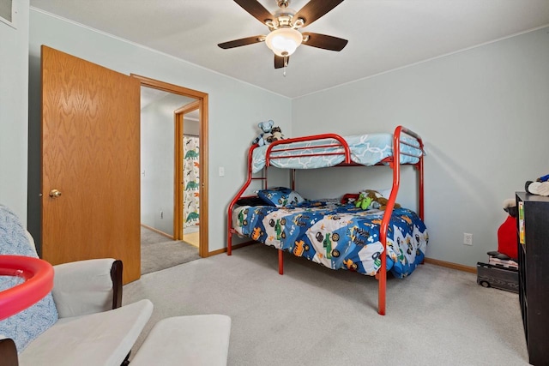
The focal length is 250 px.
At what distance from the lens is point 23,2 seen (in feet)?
4.87

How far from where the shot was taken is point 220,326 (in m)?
1.03

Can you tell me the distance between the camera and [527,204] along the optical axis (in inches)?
52.1

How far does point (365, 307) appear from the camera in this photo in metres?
1.91

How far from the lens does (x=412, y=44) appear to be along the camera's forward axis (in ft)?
8.07

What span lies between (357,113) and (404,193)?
4.05ft

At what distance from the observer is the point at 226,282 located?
93.6 inches

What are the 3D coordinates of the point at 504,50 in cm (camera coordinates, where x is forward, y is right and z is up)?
(236, 219, 127)

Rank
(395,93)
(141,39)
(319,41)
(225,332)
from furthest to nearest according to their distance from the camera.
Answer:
(395,93) > (141,39) > (319,41) > (225,332)

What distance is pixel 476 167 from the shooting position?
2518 millimetres

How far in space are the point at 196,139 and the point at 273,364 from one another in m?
4.37

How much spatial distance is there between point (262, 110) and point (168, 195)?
2.08 m

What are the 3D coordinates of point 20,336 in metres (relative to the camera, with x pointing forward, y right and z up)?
(0.96, -0.99, -0.59)

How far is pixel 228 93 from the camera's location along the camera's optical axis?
333 centimetres

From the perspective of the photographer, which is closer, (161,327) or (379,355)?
(161,327)

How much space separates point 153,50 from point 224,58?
739 mm

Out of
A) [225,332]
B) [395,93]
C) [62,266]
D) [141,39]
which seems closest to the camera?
[225,332]

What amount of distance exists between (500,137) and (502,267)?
1216 millimetres

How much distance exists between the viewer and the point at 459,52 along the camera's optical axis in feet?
8.51

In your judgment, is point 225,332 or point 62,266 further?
point 62,266

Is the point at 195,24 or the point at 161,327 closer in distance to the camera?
the point at 161,327

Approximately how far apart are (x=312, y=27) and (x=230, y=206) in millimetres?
2141

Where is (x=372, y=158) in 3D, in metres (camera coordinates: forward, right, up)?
(2.22, 0.88, 0.22)
